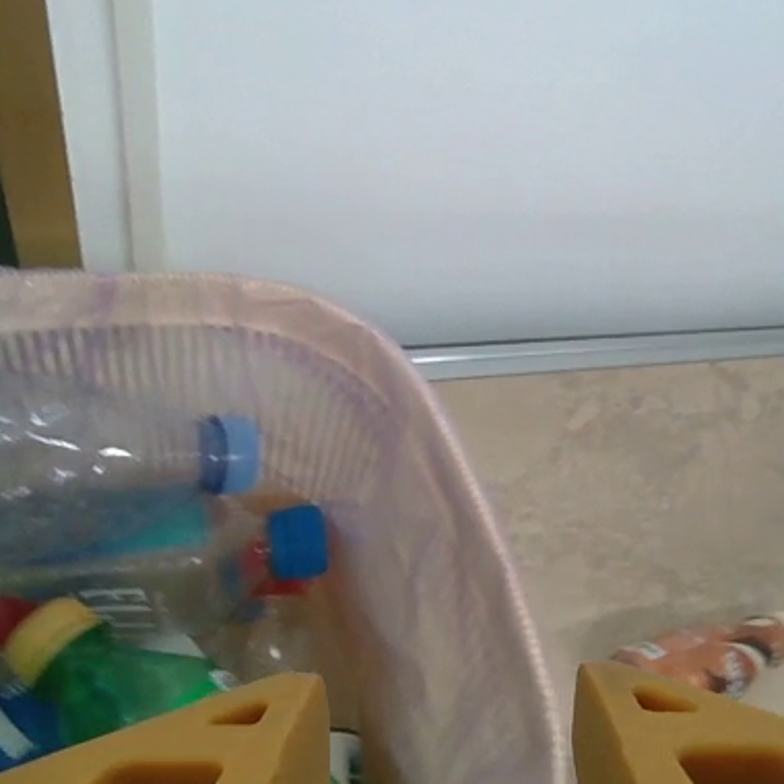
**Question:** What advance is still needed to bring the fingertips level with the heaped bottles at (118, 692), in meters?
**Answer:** 0.12 meters

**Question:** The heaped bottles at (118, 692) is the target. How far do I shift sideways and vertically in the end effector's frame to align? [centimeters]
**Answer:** 11 centimeters left / 13 centimeters down

